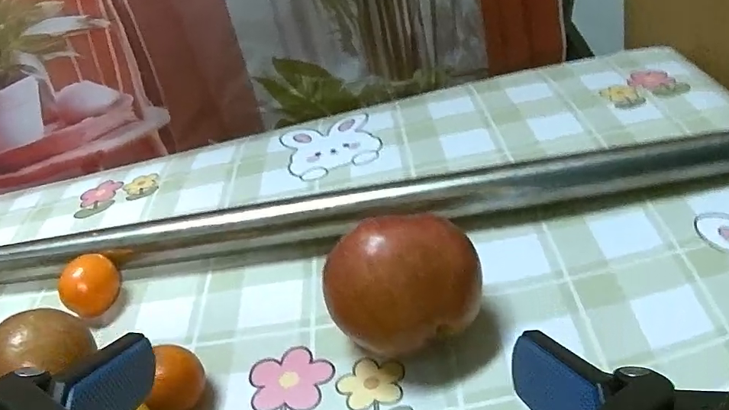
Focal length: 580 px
Query: How far away does the long metal pole sit from the point where this was shot? Reply in plain English.
Result: About 333 mm from the camera.
Query: I need the actual distance from the long metal pole at (259,229) to the red apple at (404,277), not the on-screen one. Reply in plain English.
Result: 125 mm or so.
Query: Would a 95 mm slot accommodate the red apple widthwise? (Y/N)
Result: Y.
